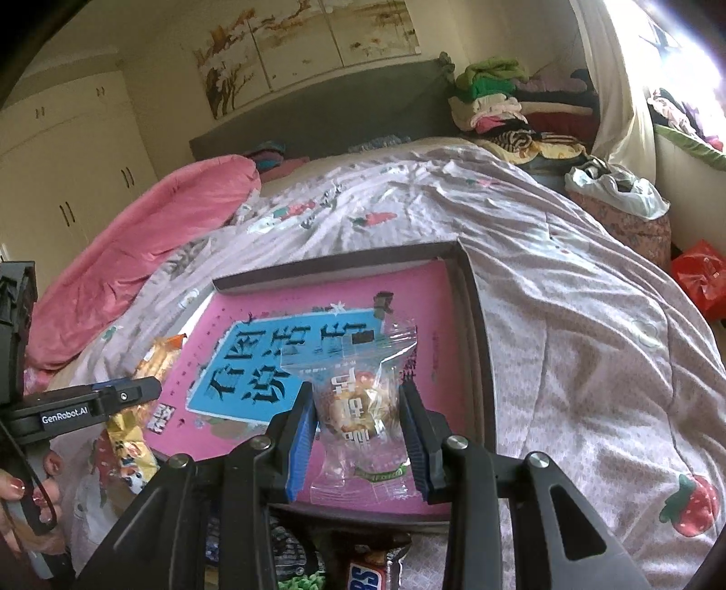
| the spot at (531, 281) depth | 20.7cm |
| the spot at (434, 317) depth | 21.0cm |
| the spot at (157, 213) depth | 65.1cm |
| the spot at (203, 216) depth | 72.1cm |
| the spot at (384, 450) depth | 10.4cm |
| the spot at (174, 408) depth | 20.6cm |
